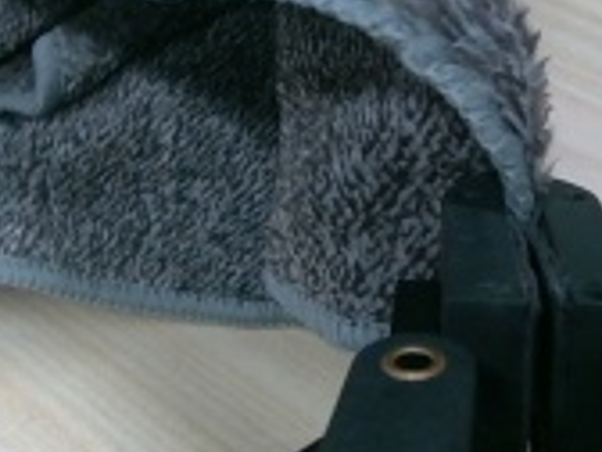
pixel <112, 317> distance from viewpoint	18.9 centimetres
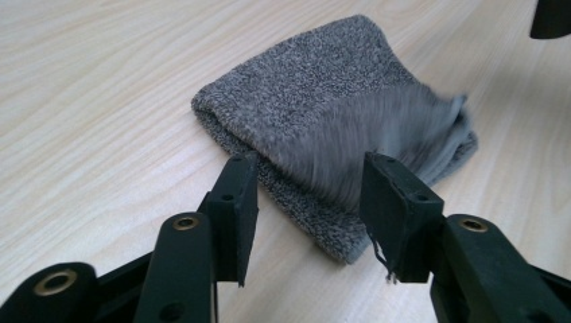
pixel <35, 291> distance from viewpoint	5.3 centimetres
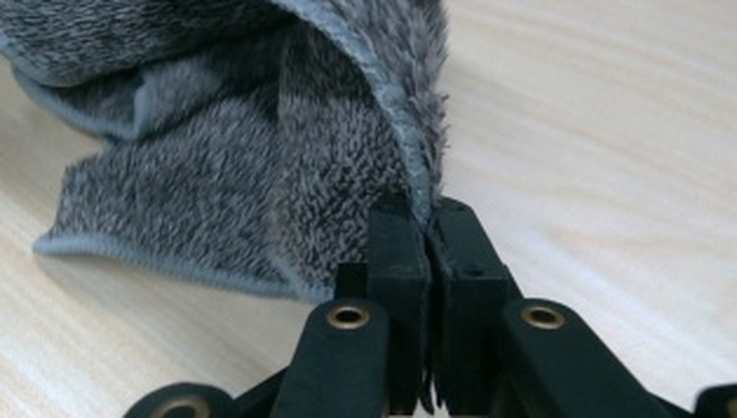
pixel <695, 339> distance from viewpoint	16.1 centimetres
